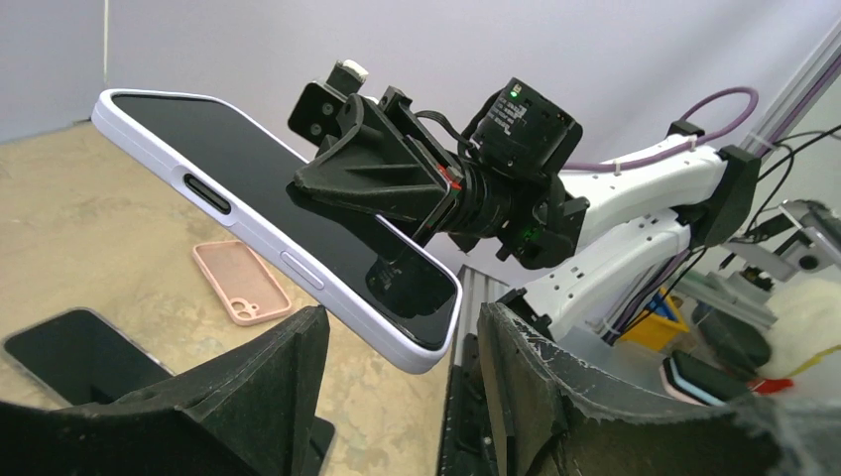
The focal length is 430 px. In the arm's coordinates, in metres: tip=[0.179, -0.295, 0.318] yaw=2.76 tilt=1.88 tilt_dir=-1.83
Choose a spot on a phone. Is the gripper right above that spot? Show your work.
Phone: at (366, 272)
Where the gripper would land: (403, 315)
Error right in the image ≈ -0.016 m
Error up in the image ≈ 0.014 m
Image right, in the arm's axes = (cos(yaw), sin(yaw)) = (cos(2.76), sin(2.76)) = (-0.928, 0.372)
Image up, in the arm's axes = (-sin(yaw), cos(yaw)) = (-0.372, -0.928)
Move = error right * image right + error up * image up = -0.016 * (-0.928, 0.372) + 0.014 * (-0.372, -0.928) = (0.010, -0.019) m
Target = tip + move = (0.179, -0.295) + (0.010, -0.019) = (0.189, -0.314) m
Length of the move = sqrt(0.010^2 + (-0.019)^2) = 0.021 m
Lined up (within 0.02 m)? 0.021 >= 0.02, so no
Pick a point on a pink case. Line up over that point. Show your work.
Pink case: at (255, 299)
Where the gripper would land: (403, 315)
Error right in the image ≈ -0.112 m
Error up in the image ≈ 0.324 m
Image right, in the arm's axes = (cos(yaw), sin(yaw)) = (cos(2.76), sin(2.76)) = (-0.928, 0.372)
Image up, in the arm's axes = (-sin(yaw), cos(yaw)) = (-0.372, -0.928)
Move = error right * image right + error up * image up = -0.112 * (-0.928, 0.372) + 0.324 * (-0.372, -0.928) = (-0.017, -0.342) m
Target = tip + move = (0.179, -0.295) + (-0.017, -0.342) = (0.162, -0.637) m
Length of the move = sqrt((-0.017)^2 + (-0.342)^2) = 0.342 m
Already lined up (within 0.02 m)? 0.342 >= 0.02, so no
